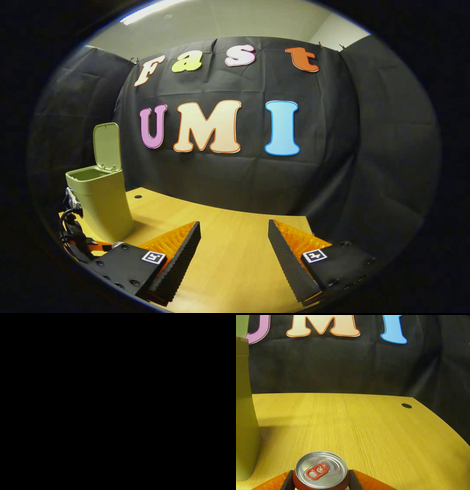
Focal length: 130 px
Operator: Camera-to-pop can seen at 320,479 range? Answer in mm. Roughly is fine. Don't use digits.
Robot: ninety-five millimetres
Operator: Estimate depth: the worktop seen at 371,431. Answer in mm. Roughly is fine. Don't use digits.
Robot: three hundred sixty-four millimetres
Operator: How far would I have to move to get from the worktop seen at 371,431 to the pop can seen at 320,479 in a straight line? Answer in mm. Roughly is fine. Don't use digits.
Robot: two hundred eighty-three millimetres
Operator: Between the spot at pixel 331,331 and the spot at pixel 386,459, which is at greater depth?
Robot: the spot at pixel 331,331
